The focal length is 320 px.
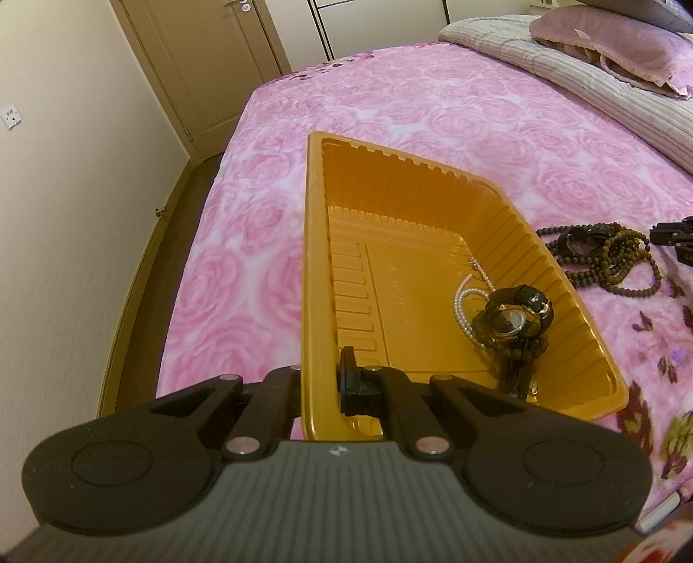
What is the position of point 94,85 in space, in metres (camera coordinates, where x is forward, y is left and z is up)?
(1.074, 1.257, 0.972)

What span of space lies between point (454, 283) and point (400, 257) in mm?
52

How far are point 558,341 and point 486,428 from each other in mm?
187

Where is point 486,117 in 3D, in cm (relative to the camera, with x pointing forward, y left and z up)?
(52.1, -28.0, 30.1)

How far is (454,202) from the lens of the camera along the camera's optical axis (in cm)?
31.5

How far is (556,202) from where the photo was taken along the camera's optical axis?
1.095 feet

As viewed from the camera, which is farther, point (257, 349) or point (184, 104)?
point (184, 104)

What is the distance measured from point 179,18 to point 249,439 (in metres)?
2.325

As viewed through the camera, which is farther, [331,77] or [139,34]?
[139,34]

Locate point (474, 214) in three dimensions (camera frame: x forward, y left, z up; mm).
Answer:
(319, -143, 64)

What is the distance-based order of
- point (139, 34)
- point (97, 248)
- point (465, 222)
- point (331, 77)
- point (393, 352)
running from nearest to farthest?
point (393, 352)
point (465, 222)
point (331, 77)
point (97, 248)
point (139, 34)

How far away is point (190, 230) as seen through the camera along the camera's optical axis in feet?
5.300

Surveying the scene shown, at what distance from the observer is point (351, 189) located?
0.960 feet

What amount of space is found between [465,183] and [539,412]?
0.285m

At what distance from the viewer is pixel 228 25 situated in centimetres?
148.7

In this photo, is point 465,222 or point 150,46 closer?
point 465,222

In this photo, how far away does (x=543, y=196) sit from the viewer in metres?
0.347

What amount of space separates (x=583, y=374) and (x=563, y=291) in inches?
2.68

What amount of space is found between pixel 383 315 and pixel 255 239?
233 millimetres

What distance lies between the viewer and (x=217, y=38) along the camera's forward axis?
1533mm

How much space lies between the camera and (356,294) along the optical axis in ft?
0.739

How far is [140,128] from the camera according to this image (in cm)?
151.8

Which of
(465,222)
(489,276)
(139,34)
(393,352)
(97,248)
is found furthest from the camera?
(139,34)
